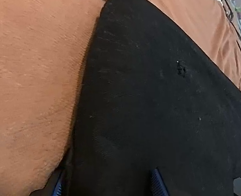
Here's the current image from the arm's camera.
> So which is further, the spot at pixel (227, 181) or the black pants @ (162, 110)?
It would be the spot at pixel (227, 181).
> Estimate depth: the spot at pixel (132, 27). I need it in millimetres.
Estimated at 148 mm.
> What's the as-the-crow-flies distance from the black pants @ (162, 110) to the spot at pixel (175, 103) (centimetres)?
I'd say 1.6 cm.
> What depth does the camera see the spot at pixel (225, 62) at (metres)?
Its depth is about 0.448 m.
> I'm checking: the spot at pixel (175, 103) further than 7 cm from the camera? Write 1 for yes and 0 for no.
1
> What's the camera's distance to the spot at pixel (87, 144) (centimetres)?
About 10.4 cm from the camera.
